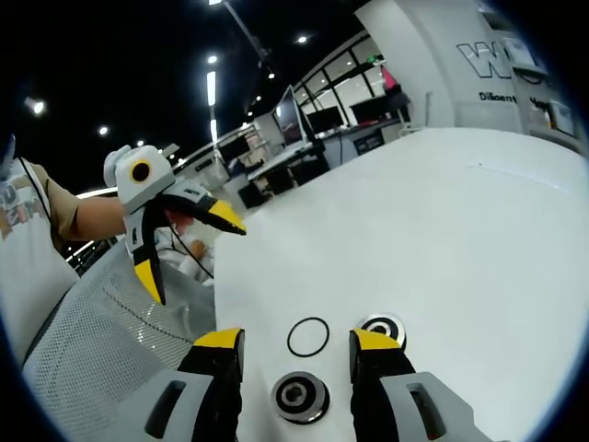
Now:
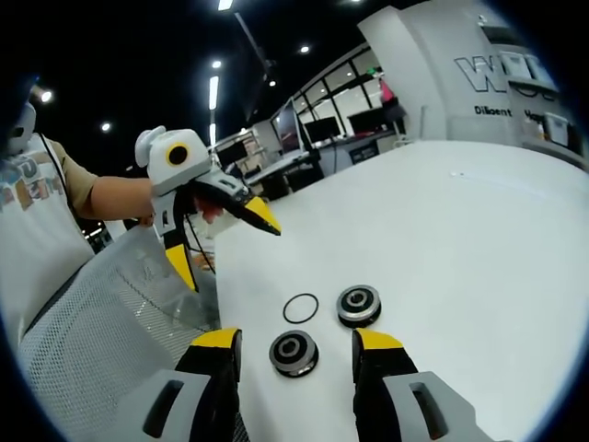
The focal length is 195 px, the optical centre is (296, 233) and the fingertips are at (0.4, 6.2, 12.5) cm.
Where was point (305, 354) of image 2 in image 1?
[313, 403]
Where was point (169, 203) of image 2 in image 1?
[139, 220]
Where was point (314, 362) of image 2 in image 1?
[324, 409]
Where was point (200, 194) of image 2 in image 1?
[169, 206]
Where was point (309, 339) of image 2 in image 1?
[317, 383]
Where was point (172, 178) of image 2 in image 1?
[139, 194]
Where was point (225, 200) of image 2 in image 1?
[192, 208]
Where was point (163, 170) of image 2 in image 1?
[129, 188]
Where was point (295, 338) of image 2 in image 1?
[301, 383]
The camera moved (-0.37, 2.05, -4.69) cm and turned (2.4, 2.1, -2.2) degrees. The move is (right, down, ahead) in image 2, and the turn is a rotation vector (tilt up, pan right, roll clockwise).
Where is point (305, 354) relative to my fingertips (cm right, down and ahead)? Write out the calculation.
In image 1: (313, 403)
Lens distortion: too large to triangulate
Estimated depth ≈ 13.7 cm
Right of the camera ≈ 0.7 cm
Down from the camera ≈ 9.9 cm
From the fingertips = (right, down, depth) − fingertips = (0.7, 9.9, 13.7) − (0.4, 6.2, 12.5) = (0.3, 3.7, 1.2) cm
Between the fingers? no
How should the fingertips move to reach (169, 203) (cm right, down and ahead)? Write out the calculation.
In image 1: (139, 220)
Lens distortion: too large to triangulate
Estimated depth ≈ 18.1 cm
Right of the camera ≈ -14.1 cm
Down from the camera ≈ -3.2 cm
From the fingertips = (right, down, depth) − fingertips = (-14.1, -3.2, 18.1) − (0.4, 6.2, 12.5) = (-14.5, -9.4, 5.6) cm
Between the fingers? no
